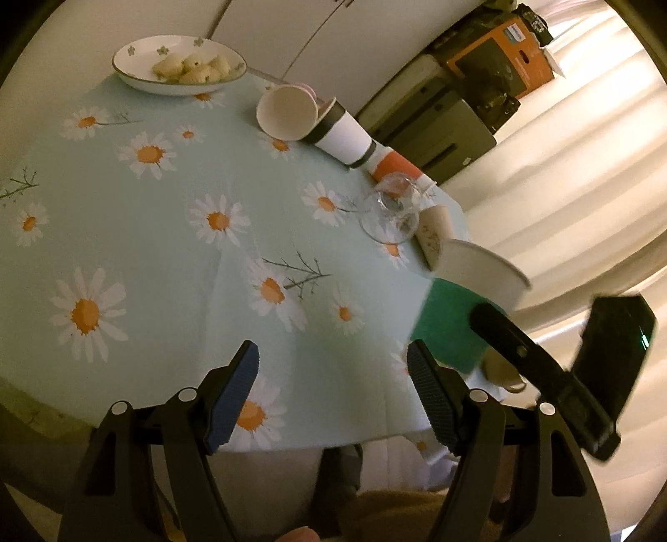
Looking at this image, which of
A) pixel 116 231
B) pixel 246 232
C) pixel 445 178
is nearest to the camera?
pixel 116 231

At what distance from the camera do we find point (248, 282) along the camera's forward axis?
0.198 metres

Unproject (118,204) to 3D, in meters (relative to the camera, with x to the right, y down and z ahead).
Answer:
(-0.173, -0.060, 0.146)

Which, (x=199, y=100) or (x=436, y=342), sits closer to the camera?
(x=436, y=342)

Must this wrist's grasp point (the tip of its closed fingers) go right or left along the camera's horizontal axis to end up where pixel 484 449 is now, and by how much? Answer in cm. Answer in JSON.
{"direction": "right", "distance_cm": 4.0}

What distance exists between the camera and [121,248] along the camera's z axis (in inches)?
5.53

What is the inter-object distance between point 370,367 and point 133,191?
269mm

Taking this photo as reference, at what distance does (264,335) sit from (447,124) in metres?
1.148

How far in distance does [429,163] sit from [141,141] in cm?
121.2

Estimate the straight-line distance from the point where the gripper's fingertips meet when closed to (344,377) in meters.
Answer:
0.099

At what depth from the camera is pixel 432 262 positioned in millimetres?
360

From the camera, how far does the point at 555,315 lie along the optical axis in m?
0.645

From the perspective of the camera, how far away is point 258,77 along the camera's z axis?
0.331 m

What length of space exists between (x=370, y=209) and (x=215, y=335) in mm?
257

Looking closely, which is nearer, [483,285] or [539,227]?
[483,285]

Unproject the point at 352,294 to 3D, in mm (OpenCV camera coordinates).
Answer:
(19, 15, 260)

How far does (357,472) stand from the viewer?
519 mm

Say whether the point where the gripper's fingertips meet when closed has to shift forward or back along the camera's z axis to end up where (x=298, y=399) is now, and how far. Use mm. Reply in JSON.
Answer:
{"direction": "forward", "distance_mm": 51}

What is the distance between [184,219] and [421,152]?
1.150 m

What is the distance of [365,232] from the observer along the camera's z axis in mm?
315

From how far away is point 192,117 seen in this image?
0.725 feet

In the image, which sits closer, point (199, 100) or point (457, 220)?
point (199, 100)

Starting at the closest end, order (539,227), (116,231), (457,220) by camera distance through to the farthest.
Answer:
(116,231) → (457,220) → (539,227)

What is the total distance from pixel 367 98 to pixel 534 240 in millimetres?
1190

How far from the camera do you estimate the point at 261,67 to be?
1.021 meters

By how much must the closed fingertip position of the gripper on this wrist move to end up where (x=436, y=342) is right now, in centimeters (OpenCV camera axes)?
(6.8, 0.7, 2.8)

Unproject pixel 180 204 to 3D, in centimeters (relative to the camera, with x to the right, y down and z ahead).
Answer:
(-13.0, -6.3, 18.3)
